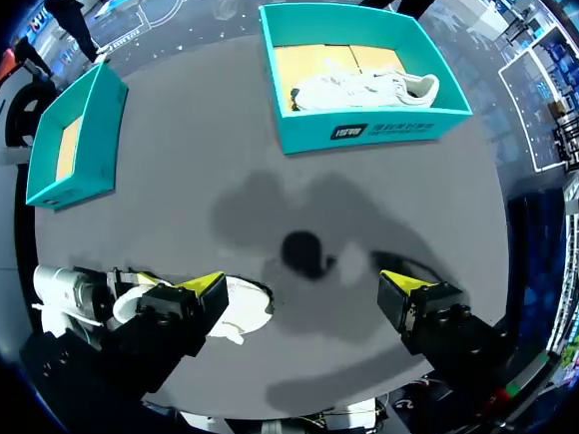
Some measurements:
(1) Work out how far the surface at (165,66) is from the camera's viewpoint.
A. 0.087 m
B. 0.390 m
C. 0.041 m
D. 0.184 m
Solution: B. 0.390 m
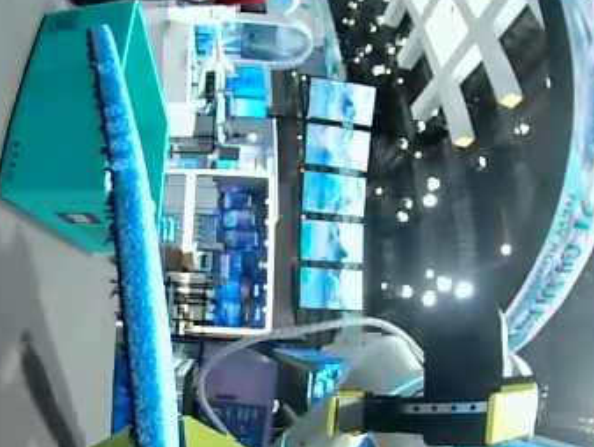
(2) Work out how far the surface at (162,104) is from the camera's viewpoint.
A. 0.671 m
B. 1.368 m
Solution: A. 0.671 m
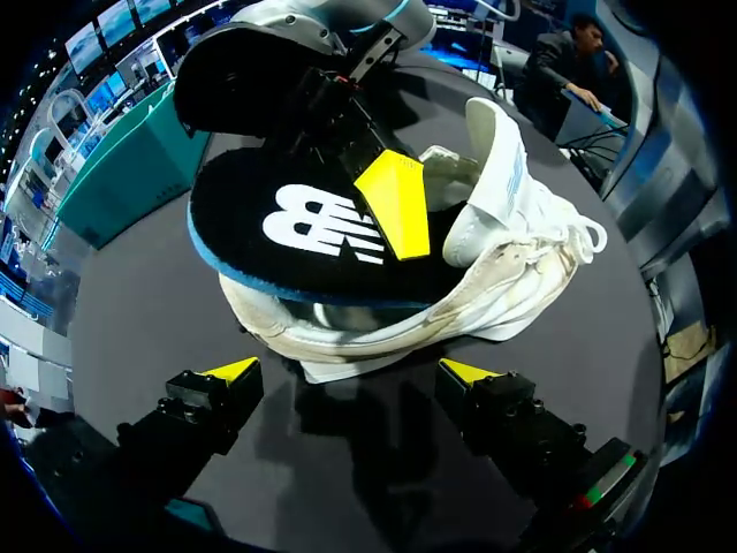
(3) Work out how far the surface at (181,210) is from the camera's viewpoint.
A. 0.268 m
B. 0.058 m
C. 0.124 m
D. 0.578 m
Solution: A. 0.268 m
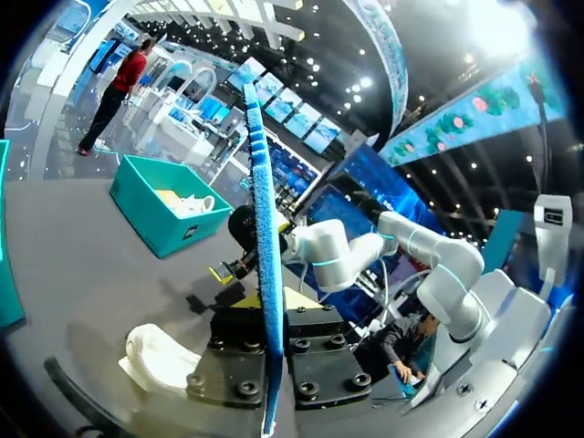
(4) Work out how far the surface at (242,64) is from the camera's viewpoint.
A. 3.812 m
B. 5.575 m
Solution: B. 5.575 m
